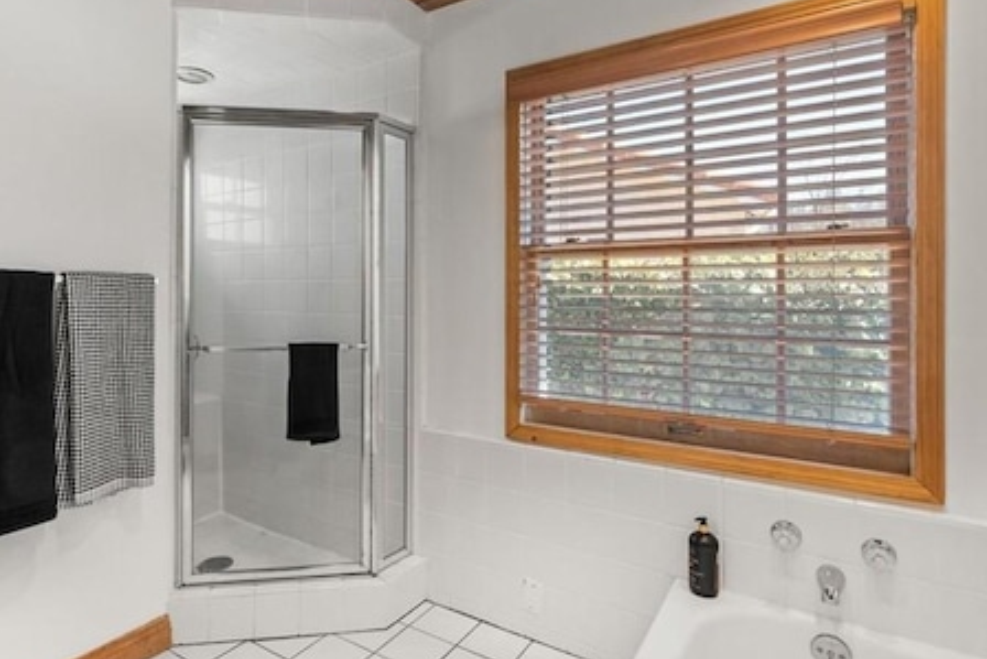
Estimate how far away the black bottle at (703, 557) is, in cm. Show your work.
Opposite edges: (703, 516), (703, 598)
Physical size ≈ 24.8 cm
Size in pixels = 598 − 516 = 82 px
Focal length ≈ 620 px
Distance = focal length × physical size ÷ size in pixels = 620 × 24.8 ÷ 82 = 187.5 cm
